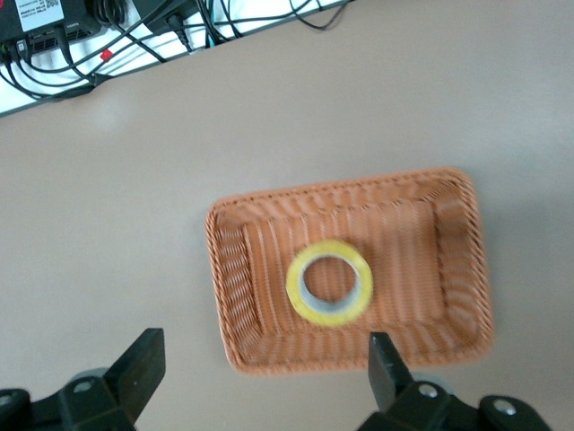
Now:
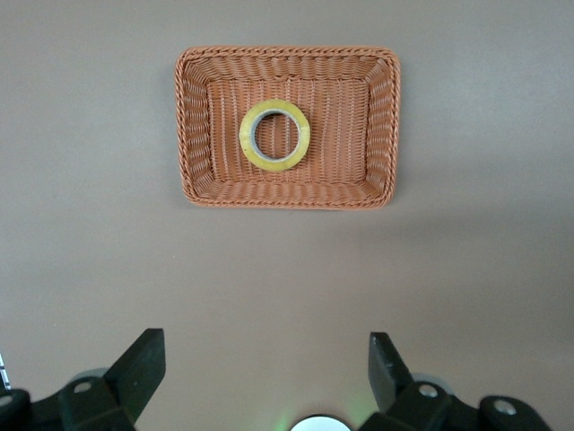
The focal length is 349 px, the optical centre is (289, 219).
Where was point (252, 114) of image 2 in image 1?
[298, 262]
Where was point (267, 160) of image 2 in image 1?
[323, 312]
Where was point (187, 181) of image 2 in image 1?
[231, 347]
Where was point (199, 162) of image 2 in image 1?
[243, 316]
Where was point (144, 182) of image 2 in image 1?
[183, 342]
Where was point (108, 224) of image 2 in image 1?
hidden
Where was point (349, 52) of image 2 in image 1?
[404, 177]
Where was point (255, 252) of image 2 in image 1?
[320, 416]
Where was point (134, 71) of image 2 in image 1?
[164, 222]
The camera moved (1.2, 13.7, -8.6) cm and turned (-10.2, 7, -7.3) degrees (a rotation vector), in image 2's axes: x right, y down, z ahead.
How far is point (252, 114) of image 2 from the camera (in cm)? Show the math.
Match in image 1: (298, 262)
Lens distortion: small
Without the rotation = (298, 262) rotated by (10.2, -7, 7.3) degrees = (254, 198)
Parallax in y = 198 − 114 = 84 px
Pixels from centre = 198 − 219 = -21 px
Depth = (focal length × move down − pixels from centre × move ahead) ÷ parallax = (349 × 13.7 − (-21) × (-8.6)) ÷ 84 = (4781.3 − 180.6) ÷ 84 = 4600.7 ÷ 84 = 54.8 cm
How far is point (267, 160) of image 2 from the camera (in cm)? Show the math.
Match in image 1: (323, 312)
Lens distortion: small
Without the rotation = (323, 312) rotated by (10.2, -7, 7.3) degrees = (272, 248)
Parallax in y = 248 − 160 = 88 px
Pixels from centre = 248 − 219 = 29 px
Depth = (focal length × move down − pixels from centre × move ahead) ÷ parallax = (349 × 13.7 − 29 × (-8.6)) ÷ 88 = (4781.3 − (-249.4)) ÷ 88 = 5030.7 ÷ 88 = 57.2 cm
